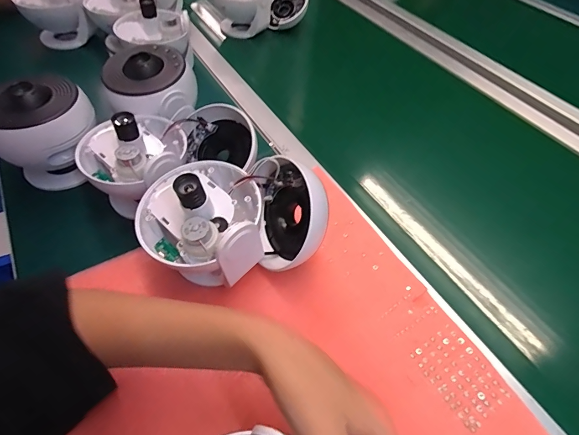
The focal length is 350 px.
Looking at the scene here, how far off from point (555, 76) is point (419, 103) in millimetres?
551

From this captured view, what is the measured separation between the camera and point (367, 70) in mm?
1270

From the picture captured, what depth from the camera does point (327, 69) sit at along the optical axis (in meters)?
1.236

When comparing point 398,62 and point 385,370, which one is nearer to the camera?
point 385,370

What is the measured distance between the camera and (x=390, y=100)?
4.496 ft

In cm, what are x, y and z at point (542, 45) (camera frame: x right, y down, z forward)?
(99.5, -67.3, 136.3)

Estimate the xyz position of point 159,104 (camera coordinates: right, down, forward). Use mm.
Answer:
(-160, -138, 426)

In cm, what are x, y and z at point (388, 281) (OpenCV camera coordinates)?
(11.0, 7.1, 38.5)

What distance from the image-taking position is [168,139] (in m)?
0.429

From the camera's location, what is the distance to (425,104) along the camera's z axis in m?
1.361

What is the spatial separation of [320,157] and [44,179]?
1144mm

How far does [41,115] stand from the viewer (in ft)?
1.223

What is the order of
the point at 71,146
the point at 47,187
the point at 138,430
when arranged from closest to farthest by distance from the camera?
the point at 138,430
the point at 71,146
the point at 47,187

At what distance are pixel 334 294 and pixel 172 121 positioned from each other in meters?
0.280

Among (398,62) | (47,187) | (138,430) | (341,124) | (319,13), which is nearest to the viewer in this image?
(138,430)

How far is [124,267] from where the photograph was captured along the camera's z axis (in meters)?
0.378

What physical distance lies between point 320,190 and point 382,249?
0.123 meters

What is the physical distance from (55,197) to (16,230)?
0.061 m

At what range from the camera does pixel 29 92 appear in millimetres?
377

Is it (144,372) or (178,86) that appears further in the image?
(178,86)

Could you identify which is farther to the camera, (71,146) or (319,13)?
(319,13)

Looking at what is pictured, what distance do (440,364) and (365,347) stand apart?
7.2 cm

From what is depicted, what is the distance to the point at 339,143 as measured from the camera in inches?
57.36
